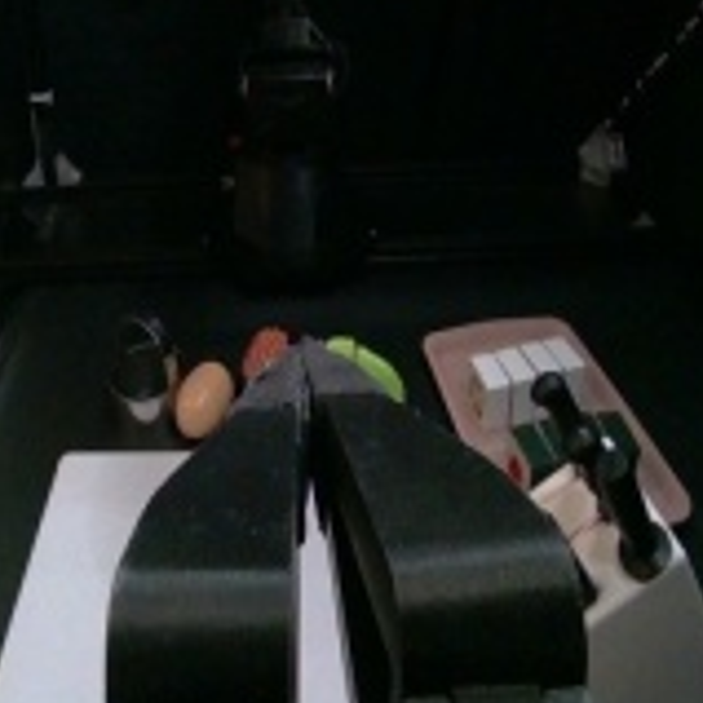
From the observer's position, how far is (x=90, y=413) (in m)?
0.627

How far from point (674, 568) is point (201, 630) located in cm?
33.8

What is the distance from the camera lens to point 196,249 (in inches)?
32.11

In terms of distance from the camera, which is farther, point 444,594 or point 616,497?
point 616,497

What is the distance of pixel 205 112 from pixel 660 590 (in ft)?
2.265

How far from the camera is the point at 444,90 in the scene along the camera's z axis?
921 mm

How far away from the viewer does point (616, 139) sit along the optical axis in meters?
0.959

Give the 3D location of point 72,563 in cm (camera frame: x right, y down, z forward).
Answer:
(-20.8, 11.9, 50.5)

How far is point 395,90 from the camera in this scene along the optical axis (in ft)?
3.017

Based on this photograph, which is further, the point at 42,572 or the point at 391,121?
the point at 391,121

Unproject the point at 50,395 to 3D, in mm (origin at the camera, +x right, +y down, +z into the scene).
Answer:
(-288, 32, 642)

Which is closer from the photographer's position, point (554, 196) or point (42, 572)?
point (42, 572)

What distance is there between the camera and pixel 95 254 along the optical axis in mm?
802

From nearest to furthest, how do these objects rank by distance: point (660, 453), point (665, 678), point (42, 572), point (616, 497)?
point (616, 497) → point (665, 678) → point (42, 572) → point (660, 453)

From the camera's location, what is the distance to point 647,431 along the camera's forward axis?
64.0cm

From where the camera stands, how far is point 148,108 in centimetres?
86.3

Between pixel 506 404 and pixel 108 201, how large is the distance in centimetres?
55.6

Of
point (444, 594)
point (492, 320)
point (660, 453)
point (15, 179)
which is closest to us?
point (444, 594)

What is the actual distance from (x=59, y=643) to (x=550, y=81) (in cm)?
77.9

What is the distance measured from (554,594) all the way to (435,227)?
0.814 metres

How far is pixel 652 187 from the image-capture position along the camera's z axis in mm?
912

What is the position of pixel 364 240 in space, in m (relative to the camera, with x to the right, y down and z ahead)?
(0.014, -0.099, 0.828)

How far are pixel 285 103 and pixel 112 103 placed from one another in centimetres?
30.3
